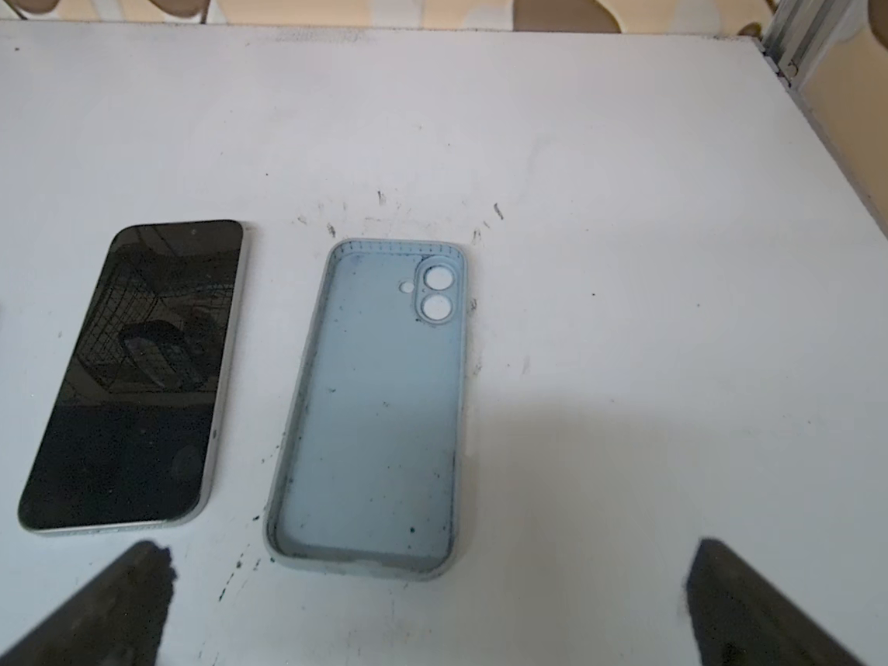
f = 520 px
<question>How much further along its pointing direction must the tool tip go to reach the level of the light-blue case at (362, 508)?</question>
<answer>84 mm.</answer>
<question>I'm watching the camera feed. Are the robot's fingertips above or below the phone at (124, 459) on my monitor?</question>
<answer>Below.</answer>
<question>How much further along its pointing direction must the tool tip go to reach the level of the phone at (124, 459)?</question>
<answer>98 mm.</answer>
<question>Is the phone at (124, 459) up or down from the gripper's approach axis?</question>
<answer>Down.</answer>
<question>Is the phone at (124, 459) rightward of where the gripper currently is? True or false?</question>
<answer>False.</answer>
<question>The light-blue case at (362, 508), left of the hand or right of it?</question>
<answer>Left.</answer>
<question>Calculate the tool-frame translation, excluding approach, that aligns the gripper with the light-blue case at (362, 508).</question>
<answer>23 mm to the left and 83 mm down.</answer>
